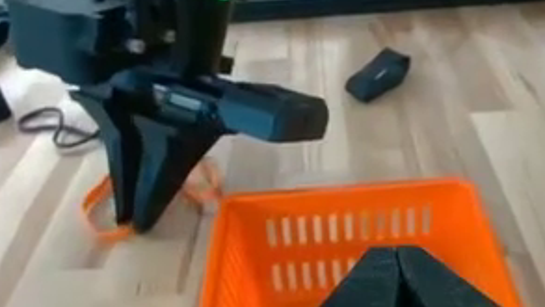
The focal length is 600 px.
Prompt: which one closer to camera, pixel (60, 147) or pixel (244, 280)?
Response: Pixel (244, 280).

Prompt: camera to pixel (127, 6) distance pls
Response: 27.5 centimeters.

Prompt: Which is farther out, pixel (319, 32) or pixel (146, 73)?
Response: Pixel (319, 32).

Prompt: Give me the depth of pixel (131, 300).
Response: 30.5 centimeters.

Prompt: I'd like the distance from the camera to pixel (153, 134).
Response: 32.0 centimeters.

